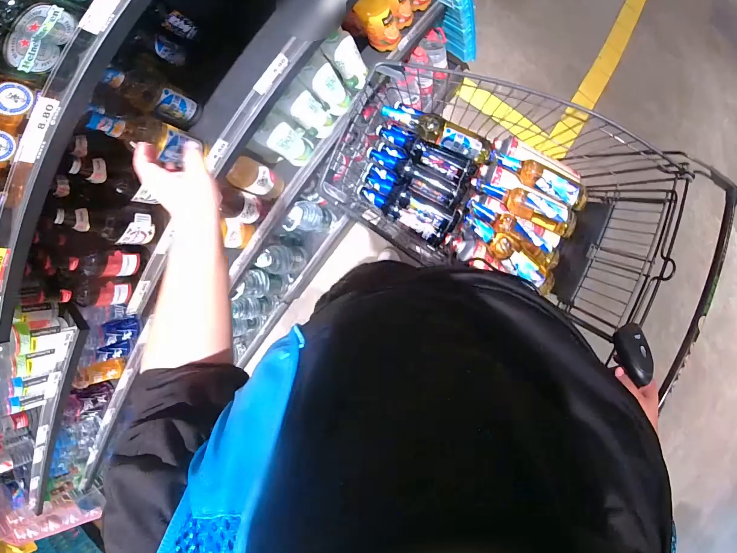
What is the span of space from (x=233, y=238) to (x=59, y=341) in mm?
525

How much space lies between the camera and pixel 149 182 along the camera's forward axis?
1.385 feet

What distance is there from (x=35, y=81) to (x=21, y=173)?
147 millimetres

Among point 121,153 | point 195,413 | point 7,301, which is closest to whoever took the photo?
point 195,413

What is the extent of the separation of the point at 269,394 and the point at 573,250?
82.8 centimetres

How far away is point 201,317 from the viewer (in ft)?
1.306

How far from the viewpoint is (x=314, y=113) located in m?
0.873

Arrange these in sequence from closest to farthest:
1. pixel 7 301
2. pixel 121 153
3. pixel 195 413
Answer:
pixel 195 413 < pixel 7 301 < pixel 121 153

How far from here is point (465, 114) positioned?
1.852 m

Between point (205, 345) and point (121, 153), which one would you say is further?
point (121, 153)

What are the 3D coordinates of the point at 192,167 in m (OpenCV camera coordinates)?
(-0.219, -0.145, 0.421)

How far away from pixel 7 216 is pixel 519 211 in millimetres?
1043

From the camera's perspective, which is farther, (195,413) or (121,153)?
(121,153)

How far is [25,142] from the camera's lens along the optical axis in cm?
29.4

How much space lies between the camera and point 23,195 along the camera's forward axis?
331 mm

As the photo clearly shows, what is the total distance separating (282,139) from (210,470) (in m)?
0.803

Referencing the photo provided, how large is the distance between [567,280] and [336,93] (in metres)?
0.748

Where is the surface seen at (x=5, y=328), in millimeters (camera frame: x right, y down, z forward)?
(-593, 73, 383)

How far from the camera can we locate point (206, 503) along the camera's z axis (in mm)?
163

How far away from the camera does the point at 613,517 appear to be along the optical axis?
16.2 cm

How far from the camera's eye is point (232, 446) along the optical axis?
0.201 meters

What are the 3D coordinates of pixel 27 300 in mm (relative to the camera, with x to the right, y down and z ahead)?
(-662, 30, 494)
